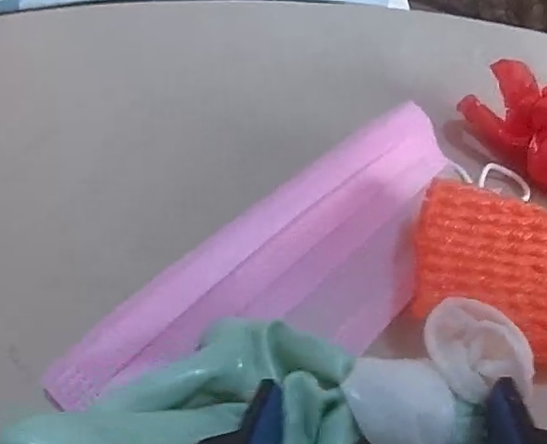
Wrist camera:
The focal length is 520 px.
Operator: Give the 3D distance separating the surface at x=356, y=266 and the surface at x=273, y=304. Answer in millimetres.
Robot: about 34mm
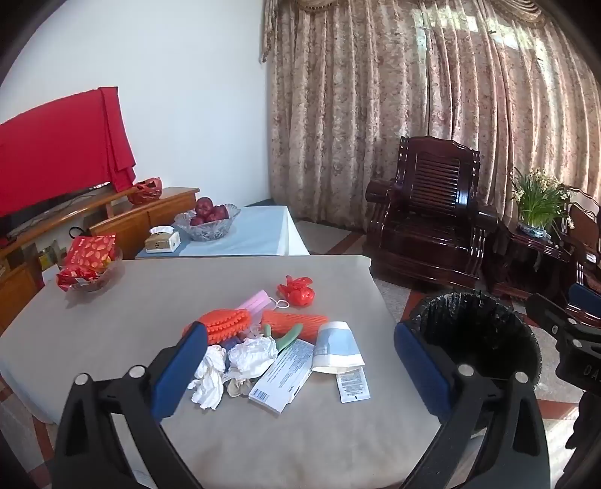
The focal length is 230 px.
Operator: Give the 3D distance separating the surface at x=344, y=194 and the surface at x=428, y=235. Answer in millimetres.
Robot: about 1118mm
